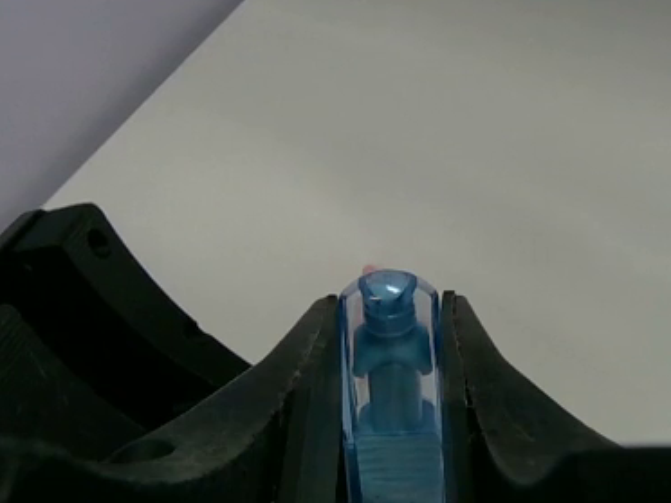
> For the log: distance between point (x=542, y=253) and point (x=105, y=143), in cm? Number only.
45.3
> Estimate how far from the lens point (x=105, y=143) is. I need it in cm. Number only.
71.5
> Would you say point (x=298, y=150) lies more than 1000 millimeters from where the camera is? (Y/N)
N.
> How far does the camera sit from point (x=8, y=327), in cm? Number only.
13.1
